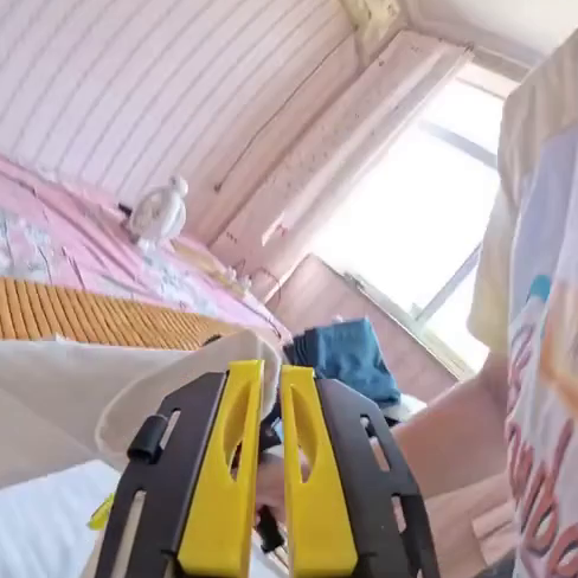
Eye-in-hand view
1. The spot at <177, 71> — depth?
147.3 centimetres
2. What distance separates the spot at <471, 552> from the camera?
124.1 centimetres
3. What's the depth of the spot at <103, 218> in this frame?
118.0 centimetres
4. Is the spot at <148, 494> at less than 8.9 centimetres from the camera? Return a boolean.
True
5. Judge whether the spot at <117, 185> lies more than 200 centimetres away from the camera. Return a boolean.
False
